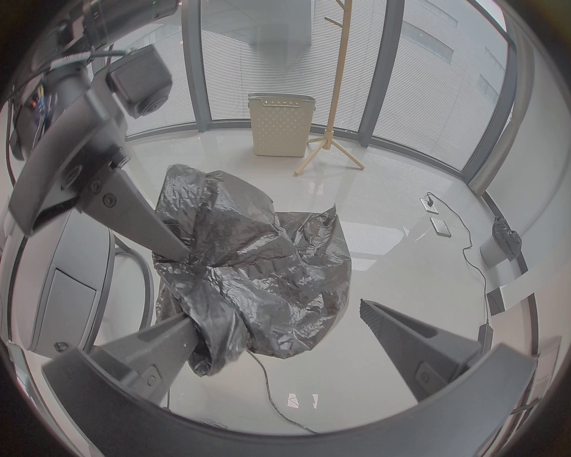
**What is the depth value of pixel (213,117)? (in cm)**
120.8

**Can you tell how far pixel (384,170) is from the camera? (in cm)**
92.8

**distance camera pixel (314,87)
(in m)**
0.955

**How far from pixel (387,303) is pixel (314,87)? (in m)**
1.471

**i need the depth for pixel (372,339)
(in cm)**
35.4

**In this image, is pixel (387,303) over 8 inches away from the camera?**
yes

